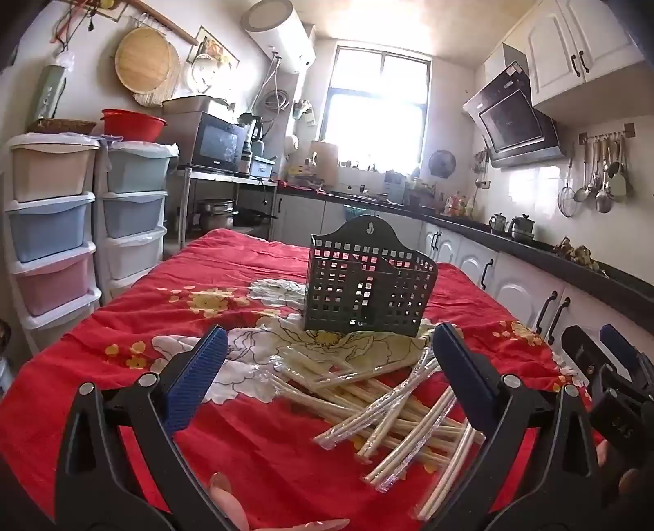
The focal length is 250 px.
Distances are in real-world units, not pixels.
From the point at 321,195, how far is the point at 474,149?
174.7cm

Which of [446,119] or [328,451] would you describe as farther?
[446,119]

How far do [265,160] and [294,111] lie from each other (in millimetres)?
857

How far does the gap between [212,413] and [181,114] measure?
1234 millimetres

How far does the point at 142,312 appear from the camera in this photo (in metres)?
0.271

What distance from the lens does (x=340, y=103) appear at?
2.428m

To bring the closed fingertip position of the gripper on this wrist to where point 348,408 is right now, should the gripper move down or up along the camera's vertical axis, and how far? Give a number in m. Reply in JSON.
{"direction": "down", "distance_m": 0.099}

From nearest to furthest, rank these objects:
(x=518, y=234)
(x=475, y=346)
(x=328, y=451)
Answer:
(x=328, y=451), (x=475, y=346), (x=518, y=234)

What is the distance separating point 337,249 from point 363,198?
1883mm

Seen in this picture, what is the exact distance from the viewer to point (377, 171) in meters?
2.463

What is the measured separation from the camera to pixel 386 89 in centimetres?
232.7

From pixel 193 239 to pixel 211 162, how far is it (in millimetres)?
408

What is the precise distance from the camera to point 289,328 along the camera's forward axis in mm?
311

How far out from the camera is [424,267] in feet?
1.176

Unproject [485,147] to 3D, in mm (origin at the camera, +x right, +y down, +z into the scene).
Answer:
(1551, -1106, 1922)

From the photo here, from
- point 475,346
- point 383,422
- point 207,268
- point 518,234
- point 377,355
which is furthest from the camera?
point 518,234

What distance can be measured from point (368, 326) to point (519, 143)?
1.716 meters

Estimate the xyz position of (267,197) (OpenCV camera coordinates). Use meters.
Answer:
(-0.505, -0.541, 2.066)

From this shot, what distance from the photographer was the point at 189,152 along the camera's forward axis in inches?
36.09

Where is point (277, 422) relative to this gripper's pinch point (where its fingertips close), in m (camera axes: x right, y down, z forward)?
(-0.040, 0.098, 0.044)

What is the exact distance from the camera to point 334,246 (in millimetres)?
377

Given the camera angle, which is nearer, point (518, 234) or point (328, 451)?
point (328, 451)

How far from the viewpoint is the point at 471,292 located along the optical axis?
1.891 feet

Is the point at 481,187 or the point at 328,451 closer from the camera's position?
the point at 328,451

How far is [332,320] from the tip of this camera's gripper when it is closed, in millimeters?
205

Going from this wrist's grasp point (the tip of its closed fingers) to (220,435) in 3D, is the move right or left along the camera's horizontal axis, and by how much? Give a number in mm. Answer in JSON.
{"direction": "left", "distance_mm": 80}

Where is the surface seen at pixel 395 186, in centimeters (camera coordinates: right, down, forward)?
(71.0, -76.1, 243.6)
